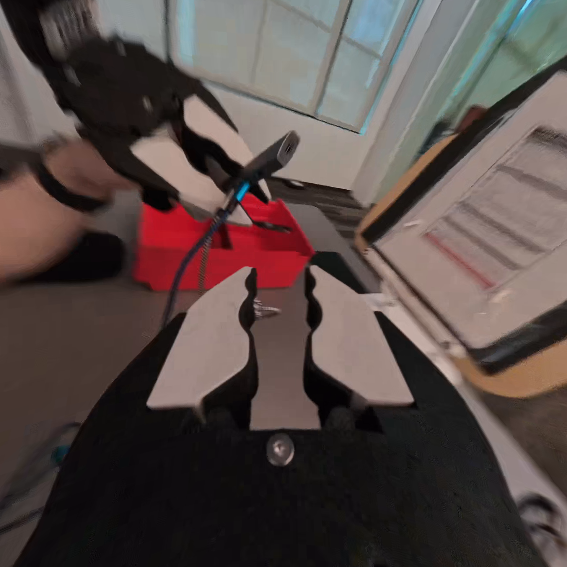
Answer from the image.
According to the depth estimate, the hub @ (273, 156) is 130 mm from the camera.
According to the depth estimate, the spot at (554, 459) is 1210 mm from the camera.
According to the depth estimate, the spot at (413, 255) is 373 mm from the camera.
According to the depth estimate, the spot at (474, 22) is 2365 mm from the camera.
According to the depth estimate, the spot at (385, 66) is 2672 mm from the camera.
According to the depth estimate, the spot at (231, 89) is 2353 mm from the camera.
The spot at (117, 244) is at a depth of 433 mm.
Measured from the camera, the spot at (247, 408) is 310 mm away.
